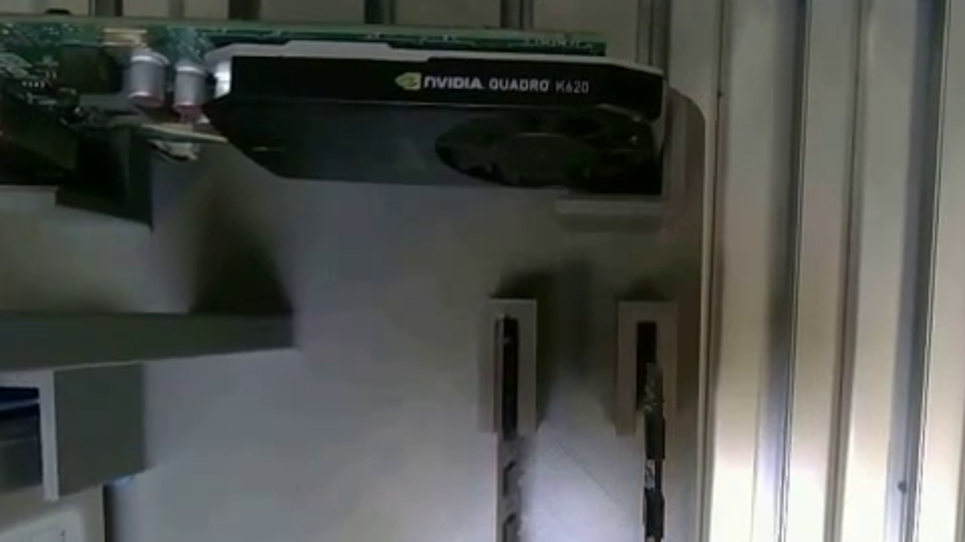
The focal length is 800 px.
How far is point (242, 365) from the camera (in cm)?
22.7
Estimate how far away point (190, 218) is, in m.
0.223
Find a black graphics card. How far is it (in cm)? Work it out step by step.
Pixel: (317, 111)
Edges: (206, 105), (661, 127)
Apparent size = √((661 - 206)² + (127 - 105)²) = 456 px
Real size ≈ 8.8 cm
Distance = focal length × real size / apparent size = 800 × 8.8 / 456 = 15.4 cm
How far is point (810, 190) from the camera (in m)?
0.227
